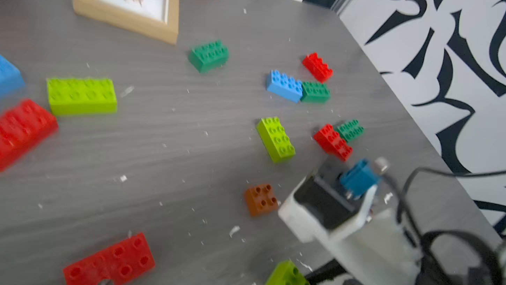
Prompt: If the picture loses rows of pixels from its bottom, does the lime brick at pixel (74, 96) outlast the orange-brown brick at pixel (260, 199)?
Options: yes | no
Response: yes

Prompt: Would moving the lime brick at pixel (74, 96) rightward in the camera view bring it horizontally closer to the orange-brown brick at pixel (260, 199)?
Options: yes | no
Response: yes

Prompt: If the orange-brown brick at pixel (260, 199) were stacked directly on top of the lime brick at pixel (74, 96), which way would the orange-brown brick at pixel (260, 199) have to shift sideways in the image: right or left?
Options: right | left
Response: left

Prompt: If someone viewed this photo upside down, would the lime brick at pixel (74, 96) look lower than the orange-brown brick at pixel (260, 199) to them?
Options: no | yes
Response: yes

